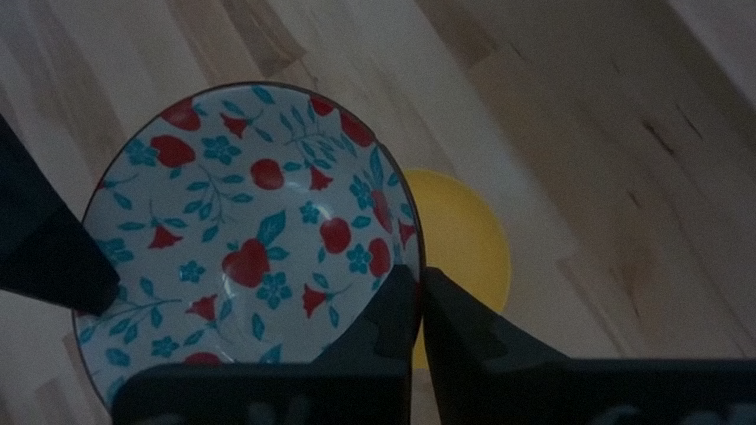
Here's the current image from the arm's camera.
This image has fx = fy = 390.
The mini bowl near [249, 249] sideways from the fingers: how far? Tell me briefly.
That's 59 millimeters to the left.
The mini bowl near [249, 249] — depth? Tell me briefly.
Depth: 143 millimeters.
